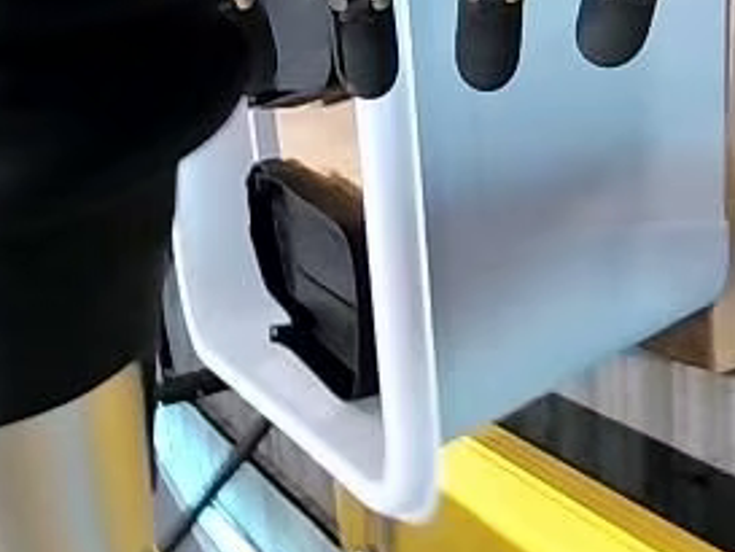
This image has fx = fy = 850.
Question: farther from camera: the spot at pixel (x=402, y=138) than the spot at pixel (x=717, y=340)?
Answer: no

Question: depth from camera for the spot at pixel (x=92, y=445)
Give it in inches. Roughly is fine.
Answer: 3 in

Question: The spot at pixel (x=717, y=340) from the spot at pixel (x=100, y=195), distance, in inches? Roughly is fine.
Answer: 19 in

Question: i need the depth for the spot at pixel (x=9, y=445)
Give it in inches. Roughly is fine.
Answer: 3 in

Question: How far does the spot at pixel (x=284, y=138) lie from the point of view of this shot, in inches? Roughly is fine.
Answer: 23 in

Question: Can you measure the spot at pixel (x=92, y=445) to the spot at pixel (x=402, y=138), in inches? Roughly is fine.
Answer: 10 in

